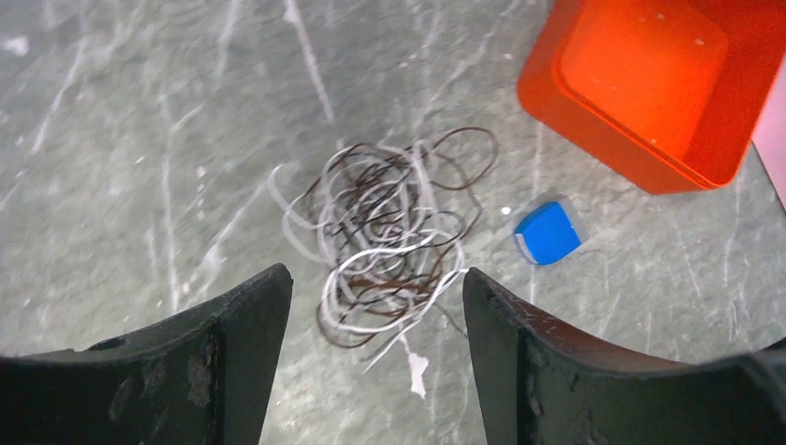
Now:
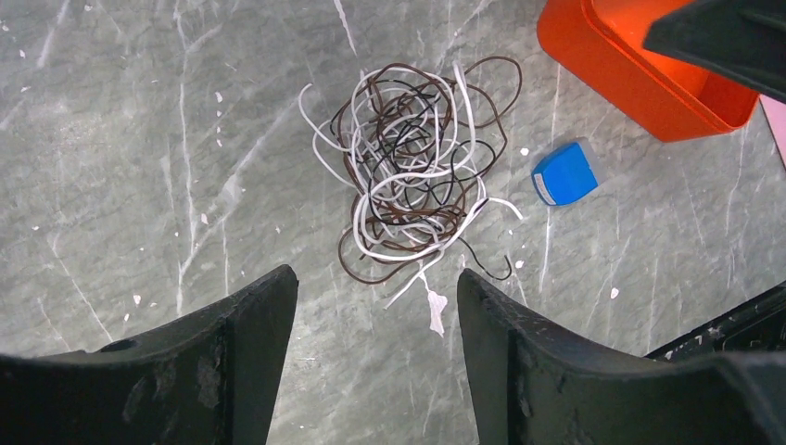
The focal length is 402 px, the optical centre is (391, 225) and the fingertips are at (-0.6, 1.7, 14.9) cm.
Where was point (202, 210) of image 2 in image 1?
[184, 280]
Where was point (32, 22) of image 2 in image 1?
[30, 111]
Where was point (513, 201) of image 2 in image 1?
[495, 261]
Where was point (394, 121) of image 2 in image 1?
[371, 188]
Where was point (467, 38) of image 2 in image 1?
[445, 102]
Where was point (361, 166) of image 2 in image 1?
[335, 238]
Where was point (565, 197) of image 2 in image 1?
[547, 257]
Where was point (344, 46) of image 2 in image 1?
[321, 118]
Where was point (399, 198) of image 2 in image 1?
[373, 266]
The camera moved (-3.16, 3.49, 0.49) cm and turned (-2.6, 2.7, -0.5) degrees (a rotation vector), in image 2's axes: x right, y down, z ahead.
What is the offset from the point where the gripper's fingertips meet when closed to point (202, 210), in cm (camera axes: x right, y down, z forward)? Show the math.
In image 1: (184, 280)
Lens distortion: small
With the camera's turn undone = (184, 280) rotated by (2.6, -2.7, 0.5) degrees = (160, 261)
Parallax in y = 261 - 210 = 51 px
Pixels from centre = 261 - 225 = 36 px
Depth = (focal length × move down - pixels from centre × move ahead) / parallax = (402 × 3.49 - 36 × 0.49) / 51 = (1402.98 - 17.64) / 51 = 1385.34 / 51 = 27.2 cm
Right of the camera ≈ -12.9 cm
Down from the camera ≈ -1.0 cm
From the fingertips = (right, down, depth) - fingertips = (-12.9, -1.0, 27.2) - (-0.6, 1.7, 14.9) = (-12.3, -2.7, 12.3) cm
Is that point where the fingertips would close? no
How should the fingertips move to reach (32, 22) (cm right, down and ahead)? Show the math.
In image 1: (30, 111)
Lens distortion: small
With the camera's turn undone = (30, 111) rotated by (2.6, -2.7, 0.5) degrees = (-10, 82)
Parallax in y = 82 - 22 = 60 px
Pixels from centre = 82 - 225 = -143 px
Depth = (focal length × move down - pixels from centre × move ahead) / parallax = (402 × 3.49 - (-143) × 0.49) / 60 = (1402.98 - (-70.07)) / 60 = 1473.05 / 60 = 24.6 cm
Right of the camera ≈ -22.3 cm
Down from the camera ≈ -12.6 cm
From the fingertips = (right, down, depth) - fingertips = (-22.3, -12.6, 24.6) - (-0.6, 1.7, 14.9) = (-21.7, -14.3, 9.7) cm
Is that point where the fingertips would close? no
